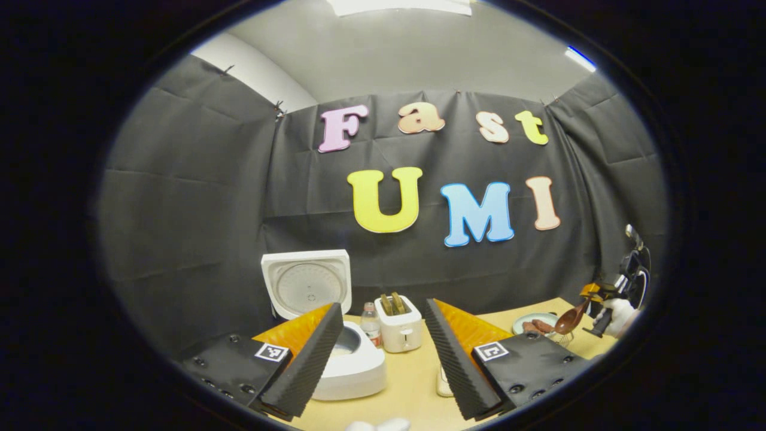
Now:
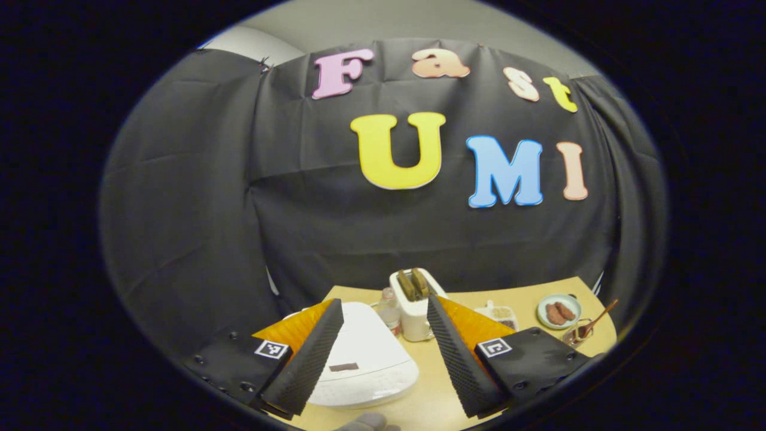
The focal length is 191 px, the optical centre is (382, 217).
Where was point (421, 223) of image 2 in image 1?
[403, 260]
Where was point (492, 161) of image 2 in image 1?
[464, 206]
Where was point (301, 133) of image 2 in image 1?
[309, 183]
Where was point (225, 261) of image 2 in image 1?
[234, 279]
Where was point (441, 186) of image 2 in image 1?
[421, 228]
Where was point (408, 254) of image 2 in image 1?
[392, 288]
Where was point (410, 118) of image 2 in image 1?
[394, 173]
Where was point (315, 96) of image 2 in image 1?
[320, 149]
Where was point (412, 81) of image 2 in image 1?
[397, 137]
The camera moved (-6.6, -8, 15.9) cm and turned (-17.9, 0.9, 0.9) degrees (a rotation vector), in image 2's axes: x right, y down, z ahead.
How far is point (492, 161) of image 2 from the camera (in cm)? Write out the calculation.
In image 1: (464, 206)
Lens distortion: too large to triangulate
Depth by eye: about 62.6 cm
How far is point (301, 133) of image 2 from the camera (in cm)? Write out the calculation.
In image 1: (309, 183)
Lens distortion: too large to triangulate
Depth by eye: about 69.8 cm
